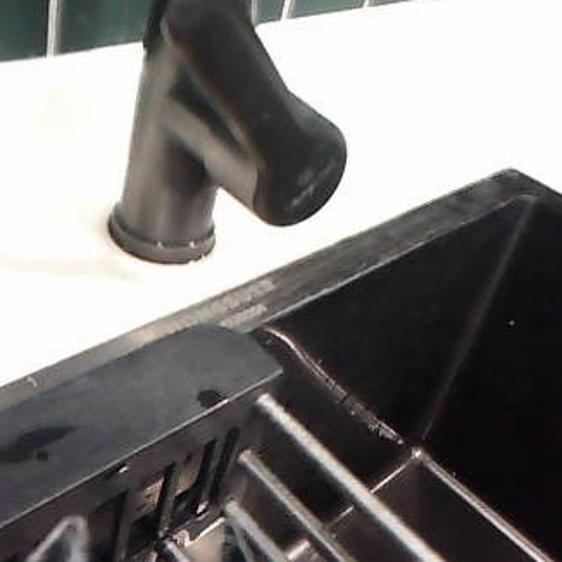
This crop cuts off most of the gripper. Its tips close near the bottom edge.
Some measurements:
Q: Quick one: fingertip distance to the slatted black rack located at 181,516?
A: Measured from the fingertips, the slatted black rack located at 181,516 is 21.4 centimetres away.
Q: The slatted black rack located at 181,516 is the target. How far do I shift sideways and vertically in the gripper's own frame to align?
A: To line the gripper up with the slatted black rack located at 181,516 in its own frame, it should move 1.0 centimetres to the left and 15.7 centimetres down.
